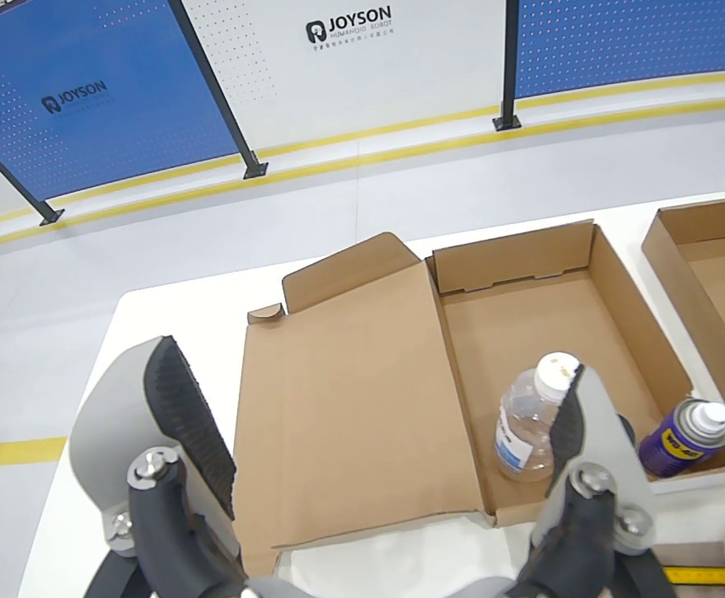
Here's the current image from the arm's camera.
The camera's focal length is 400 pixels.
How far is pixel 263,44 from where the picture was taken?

The depth is 206.7 cm.

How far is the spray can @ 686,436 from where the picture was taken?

The depth is 27.9 cm.

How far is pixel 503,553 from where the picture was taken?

The depth is 33.4 cm.

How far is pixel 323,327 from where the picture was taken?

The depth is 52.0 cm.

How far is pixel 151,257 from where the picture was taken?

The depth is 217.5 cm.

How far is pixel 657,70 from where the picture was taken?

The depth is 207.4 cm.

